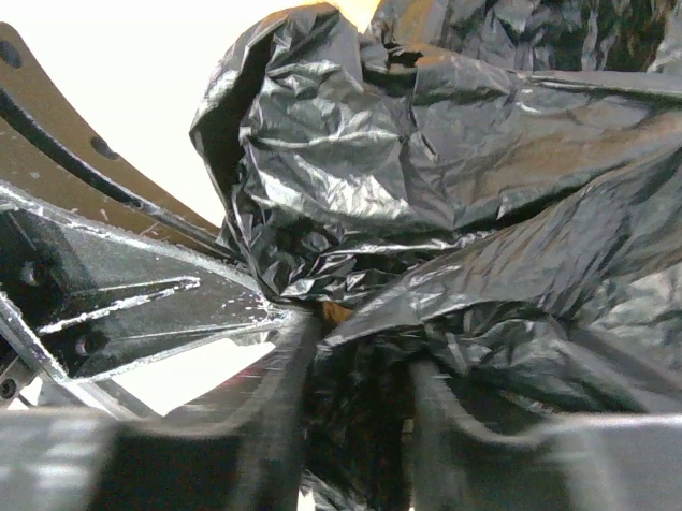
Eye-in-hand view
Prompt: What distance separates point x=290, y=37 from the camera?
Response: Approx. 13 cm.

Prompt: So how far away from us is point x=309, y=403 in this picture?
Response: Approx. 12 cm.

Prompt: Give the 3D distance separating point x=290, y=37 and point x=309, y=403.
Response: Approx. 10 cm.

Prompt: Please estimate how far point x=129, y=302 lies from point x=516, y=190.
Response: Approx. 12 cm.

